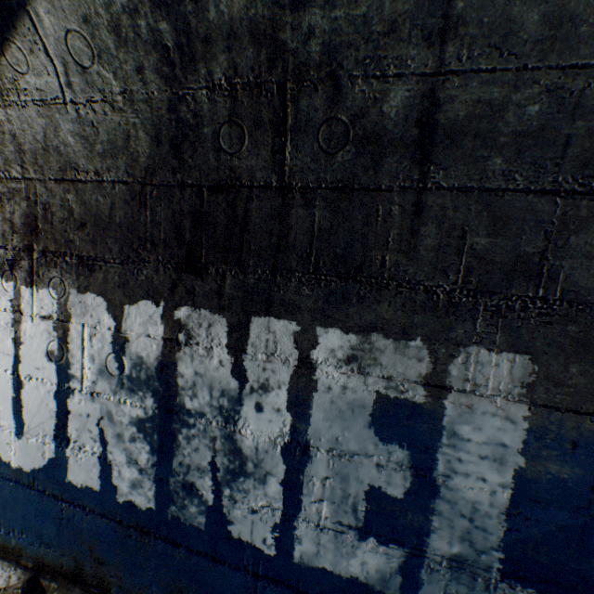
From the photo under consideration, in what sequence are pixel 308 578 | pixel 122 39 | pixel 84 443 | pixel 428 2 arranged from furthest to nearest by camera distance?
pixel 84 443 > pixel 308 578 > pixel 122 39 > pixel 428 2

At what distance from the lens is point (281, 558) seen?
127cm

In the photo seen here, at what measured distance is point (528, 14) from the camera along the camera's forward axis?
0.78m

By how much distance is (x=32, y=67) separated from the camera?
1.22 meters

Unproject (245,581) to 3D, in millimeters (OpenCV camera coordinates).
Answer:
(-229, 1267, 1323)

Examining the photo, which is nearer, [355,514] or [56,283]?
[355,514]

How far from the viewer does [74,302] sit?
1448 millimetres

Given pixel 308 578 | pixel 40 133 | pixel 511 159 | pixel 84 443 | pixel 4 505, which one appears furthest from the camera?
pixel 4 505

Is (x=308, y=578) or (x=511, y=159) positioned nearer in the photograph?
(x=511, y=159)

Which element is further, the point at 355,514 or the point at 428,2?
the point at 355,514

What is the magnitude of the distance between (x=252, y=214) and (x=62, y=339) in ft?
3.86

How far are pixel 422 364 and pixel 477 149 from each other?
72 centimetres

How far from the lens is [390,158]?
39.4 inches

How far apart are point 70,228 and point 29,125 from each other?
48 centimetres

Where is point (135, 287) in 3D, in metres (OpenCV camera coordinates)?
(-0.74, -0.04, 1.35)

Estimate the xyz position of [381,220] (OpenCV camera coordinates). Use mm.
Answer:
(299, -270, 1047)

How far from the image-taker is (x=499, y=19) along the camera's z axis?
0.80 m

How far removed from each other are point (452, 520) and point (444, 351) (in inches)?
24.5

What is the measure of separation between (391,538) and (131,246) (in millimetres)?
1612

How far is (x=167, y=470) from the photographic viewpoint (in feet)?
4.54

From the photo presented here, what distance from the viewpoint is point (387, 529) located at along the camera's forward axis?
1.14 meters

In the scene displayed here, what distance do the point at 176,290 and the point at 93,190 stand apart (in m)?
0.61

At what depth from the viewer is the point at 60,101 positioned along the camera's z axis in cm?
126
